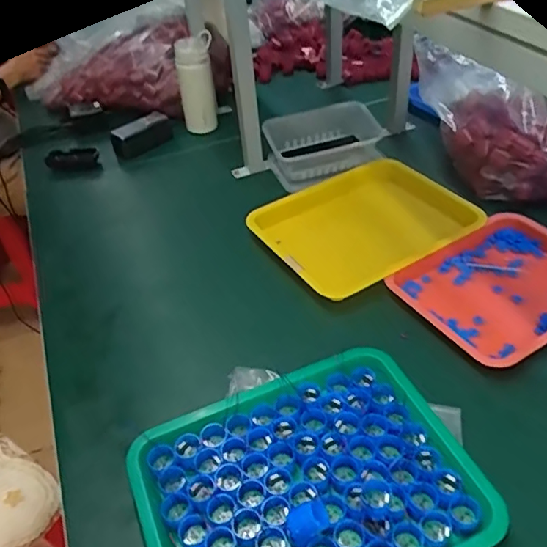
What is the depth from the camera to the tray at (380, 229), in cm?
90.8
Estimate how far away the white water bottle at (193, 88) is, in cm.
122.3
